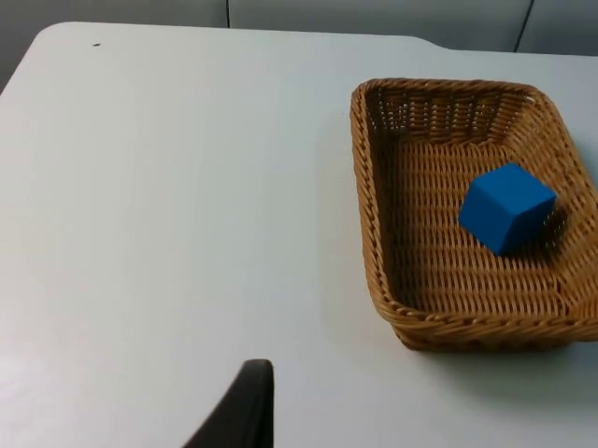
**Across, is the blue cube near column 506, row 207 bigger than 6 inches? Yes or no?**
no

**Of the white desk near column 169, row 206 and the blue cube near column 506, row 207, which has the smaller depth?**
Looking at the white desk near column 169, row 206 and the blue cube near column 506, row 207, what sits nearer the lens is the blue cube.

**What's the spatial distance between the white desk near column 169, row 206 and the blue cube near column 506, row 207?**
Between the white desk near column 169, row 206 and the blue cube near column 506, row 207, the distance is 11.9 inches.

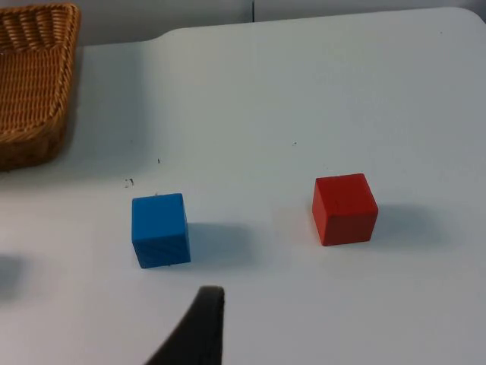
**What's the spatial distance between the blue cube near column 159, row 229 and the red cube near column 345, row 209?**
Between the blue cube near column 159, row 229 and the red cube near column 345, row 209, the distance is 6.8 inches.

